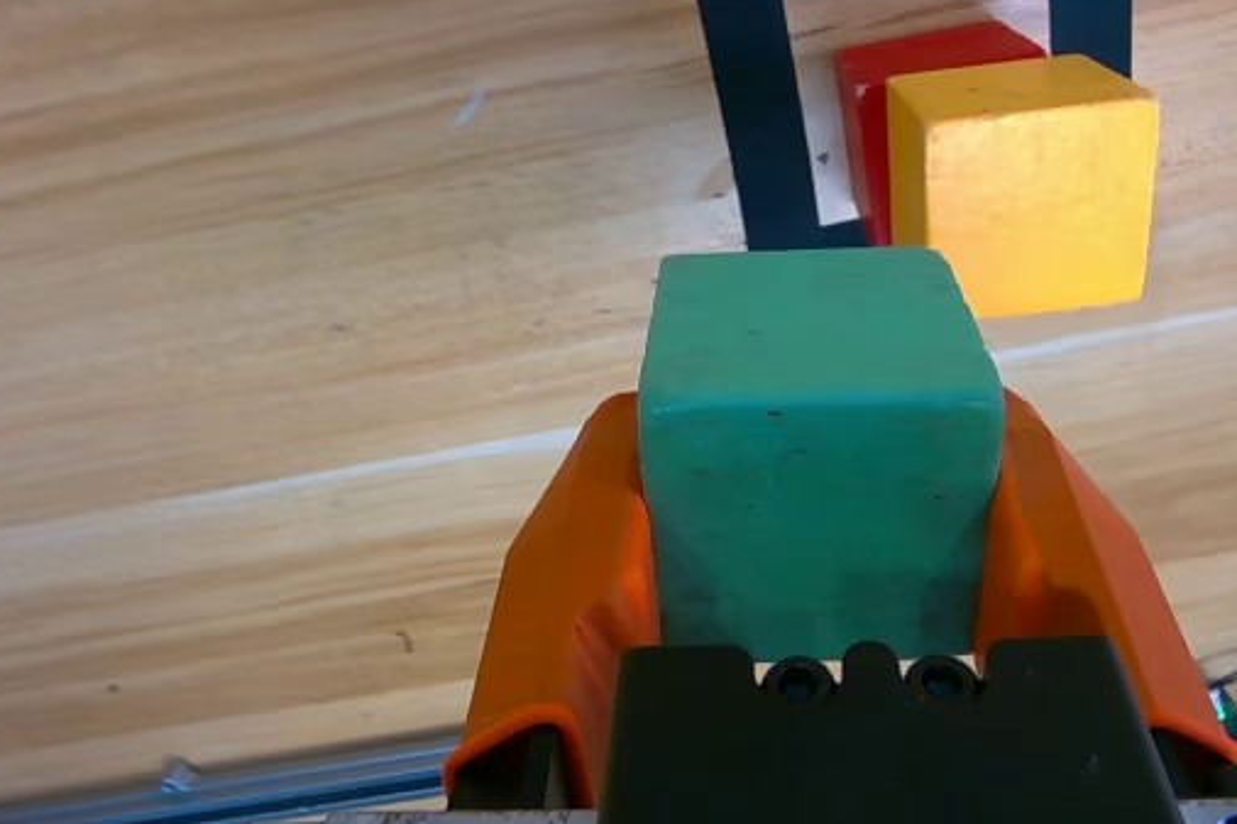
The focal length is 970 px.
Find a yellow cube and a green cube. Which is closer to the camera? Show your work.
Yellow cube: pixel (1023, 160), depth ≈ 16.4 cm
Green cube: pixel (822, 392), depth ≈ 10.9 cm
Comparison: 10.9 < 16.4
Closer to the camera: green cube
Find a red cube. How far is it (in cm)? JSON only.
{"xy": [988, 42], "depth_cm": 21.2}
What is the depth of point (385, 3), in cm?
22.2
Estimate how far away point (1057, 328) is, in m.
0.271
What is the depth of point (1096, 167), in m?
0.165
